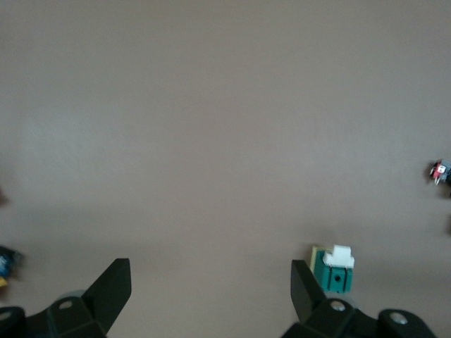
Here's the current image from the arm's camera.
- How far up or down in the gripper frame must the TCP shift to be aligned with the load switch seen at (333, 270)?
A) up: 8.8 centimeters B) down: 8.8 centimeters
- B) down: 8.8 centimeters
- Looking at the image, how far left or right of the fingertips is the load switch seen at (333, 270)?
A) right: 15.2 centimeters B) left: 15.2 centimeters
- A) right: 15.2 centimeters
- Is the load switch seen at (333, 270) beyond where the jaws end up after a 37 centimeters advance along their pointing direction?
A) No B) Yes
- A) No
